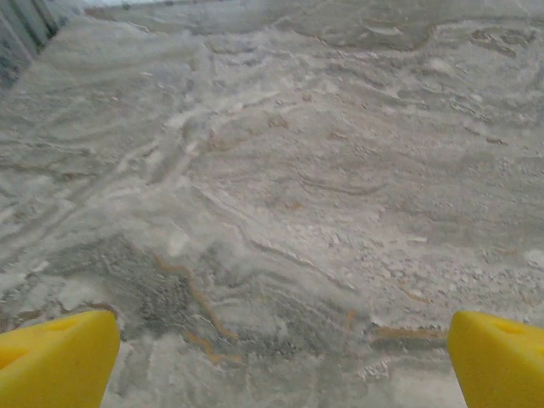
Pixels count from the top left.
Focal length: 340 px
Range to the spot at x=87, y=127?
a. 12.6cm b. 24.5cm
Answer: b.
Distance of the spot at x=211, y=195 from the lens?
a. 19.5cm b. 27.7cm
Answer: a.
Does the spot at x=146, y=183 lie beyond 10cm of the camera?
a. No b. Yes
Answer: b.
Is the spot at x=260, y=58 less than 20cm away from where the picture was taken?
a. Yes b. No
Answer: b.
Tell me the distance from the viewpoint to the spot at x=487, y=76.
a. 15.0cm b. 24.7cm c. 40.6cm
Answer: b.
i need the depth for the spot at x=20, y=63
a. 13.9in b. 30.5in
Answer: a.
